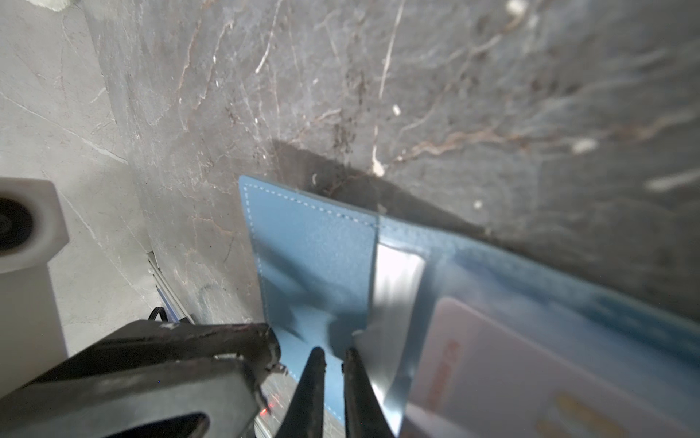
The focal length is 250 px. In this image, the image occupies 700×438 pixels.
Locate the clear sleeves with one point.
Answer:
(398, 289)

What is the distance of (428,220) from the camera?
0.065m

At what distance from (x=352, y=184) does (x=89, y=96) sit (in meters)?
0.540

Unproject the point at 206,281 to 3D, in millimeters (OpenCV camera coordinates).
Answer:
(-123, 55, 235)

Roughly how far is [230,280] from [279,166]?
0.390 feet

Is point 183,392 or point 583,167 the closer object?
point 583,167

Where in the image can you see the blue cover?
[310, 258]

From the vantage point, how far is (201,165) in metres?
0.167

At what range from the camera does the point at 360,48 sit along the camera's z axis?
2.59 inches

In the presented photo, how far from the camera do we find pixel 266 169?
11.2 centimetres

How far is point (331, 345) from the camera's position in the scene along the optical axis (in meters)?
0.105

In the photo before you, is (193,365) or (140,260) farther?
(140,260)

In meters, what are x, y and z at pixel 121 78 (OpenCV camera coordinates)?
(-0.226, -0.142, 0.260)

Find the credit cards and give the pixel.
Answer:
(511, 364)

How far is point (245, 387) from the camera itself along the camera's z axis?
74 mm

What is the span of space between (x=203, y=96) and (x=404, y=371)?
0.158m

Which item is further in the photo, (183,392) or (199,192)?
(199,192)

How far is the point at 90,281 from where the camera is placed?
45.7 centimetres

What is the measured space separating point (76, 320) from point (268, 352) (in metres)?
0.591

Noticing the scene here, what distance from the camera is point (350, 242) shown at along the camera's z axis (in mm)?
78
